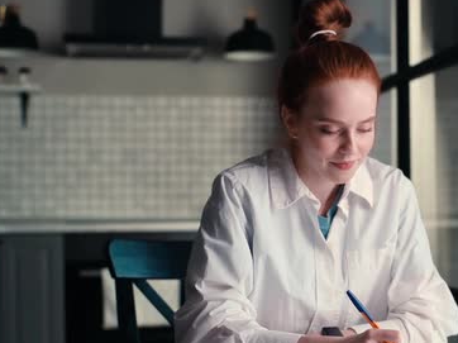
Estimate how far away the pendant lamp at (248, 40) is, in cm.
476.6
